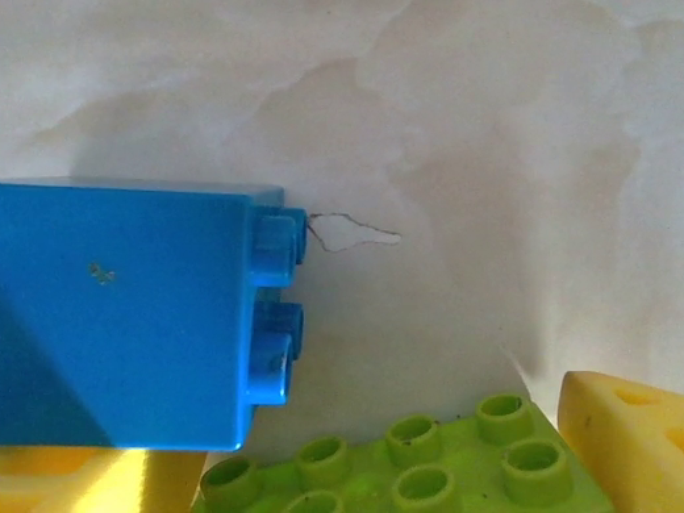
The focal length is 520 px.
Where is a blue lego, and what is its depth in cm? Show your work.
Pixel: (126, 322)
Edge pixels: (126, 447), (133, 185)
Size in the image = √((133 - 126)² + (447 - 185)²) = 262 px
Physical size ≈ 3.2 cm
Distance = focal length × physical size / size in the image = 520 × 3.2 / 262 = 6.4 cm
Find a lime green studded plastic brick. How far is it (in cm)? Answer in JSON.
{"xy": [499, 461], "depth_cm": 8.0}
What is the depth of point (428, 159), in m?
0.09
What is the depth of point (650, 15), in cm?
9.4
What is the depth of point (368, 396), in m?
0.10
